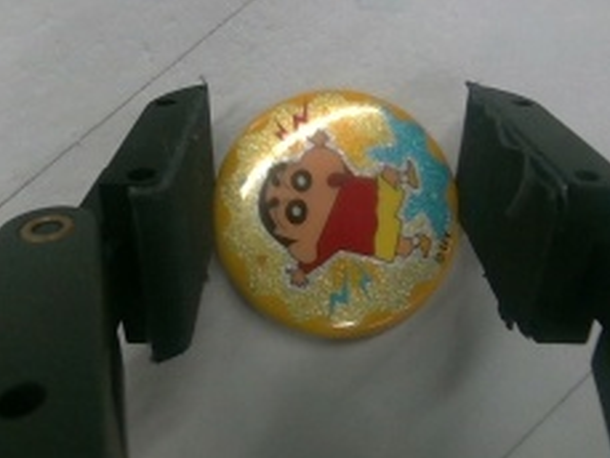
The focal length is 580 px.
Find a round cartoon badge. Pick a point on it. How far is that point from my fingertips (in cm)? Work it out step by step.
Where the fingertips would meet: pixel (324, 164), depth ≈ 10.8 cm
Round cartoon badge: pixel (334, 182), depth ≈ 9.5 cm
Forward = object depth − fingertip depth = 9.5 − 10.8 = -1.3 cm
Right of the fingertips ≈ 0.1 cm
Down from the fingertips ≈ 0.3 cm
Total distance = √(forward² + right² + down²) = √((-1.3)² + 0.1² + 0.3²) = 1.3 cm
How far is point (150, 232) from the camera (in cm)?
7.7
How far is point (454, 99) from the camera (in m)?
0.11
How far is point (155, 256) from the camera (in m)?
0.08
